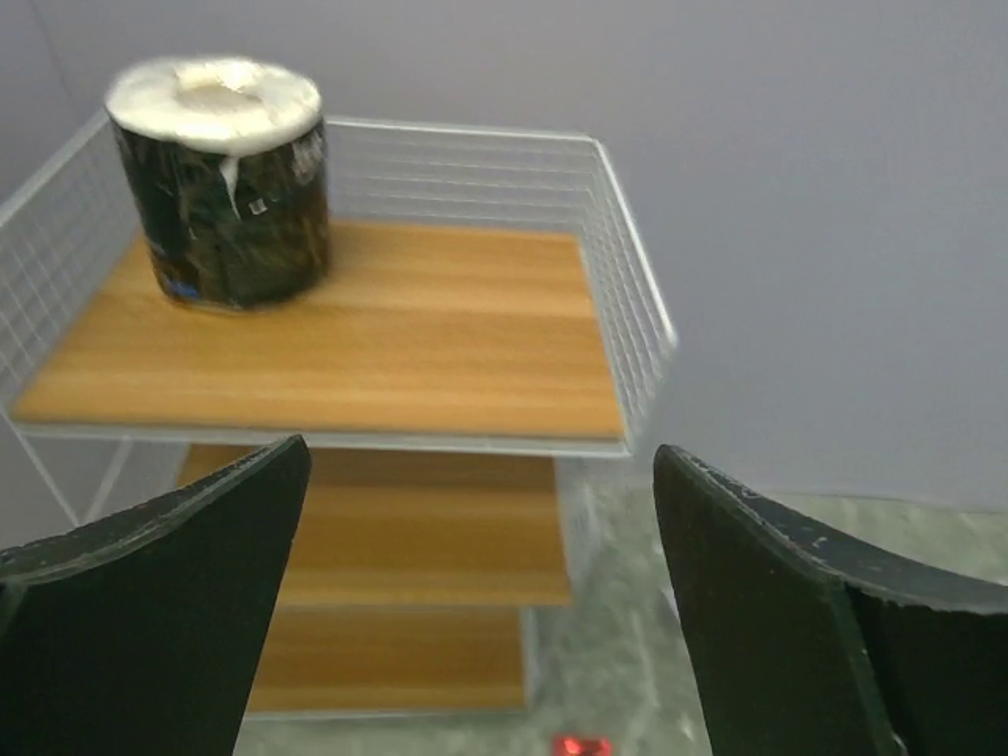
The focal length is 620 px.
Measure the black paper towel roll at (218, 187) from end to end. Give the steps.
Physical size ≈ 12.9 cm
Edge pixels: (214, 59), (223, 306)
Size in pixels = √((223 − 214)² + (306 − 59)²) = 247 px
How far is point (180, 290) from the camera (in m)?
0.33
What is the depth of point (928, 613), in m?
0.05
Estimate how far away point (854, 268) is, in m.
0.56
